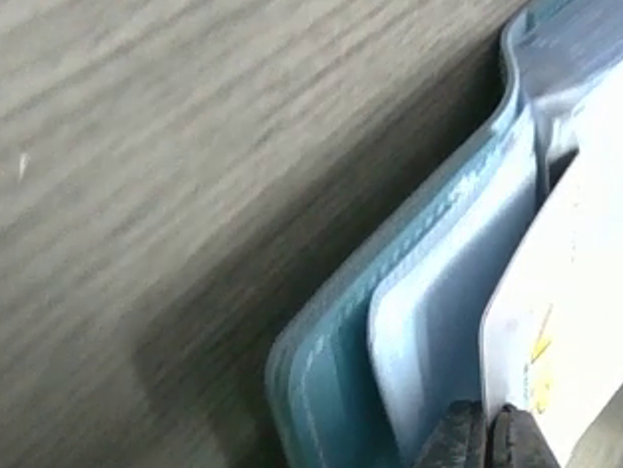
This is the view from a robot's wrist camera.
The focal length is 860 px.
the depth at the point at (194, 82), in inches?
About 4.2 in
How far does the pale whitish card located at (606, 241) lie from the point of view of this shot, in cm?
About 17.4 cm
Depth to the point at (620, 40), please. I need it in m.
About 0.163 m
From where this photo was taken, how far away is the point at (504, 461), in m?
About 0.109 m
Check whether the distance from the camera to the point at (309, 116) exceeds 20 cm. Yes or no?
No
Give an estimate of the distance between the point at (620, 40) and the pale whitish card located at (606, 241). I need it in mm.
About 41 mm
